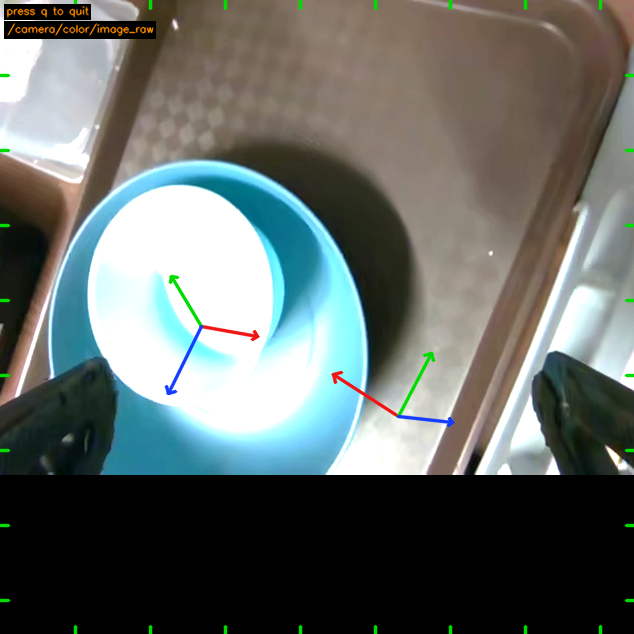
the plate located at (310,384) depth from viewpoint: 0.26m
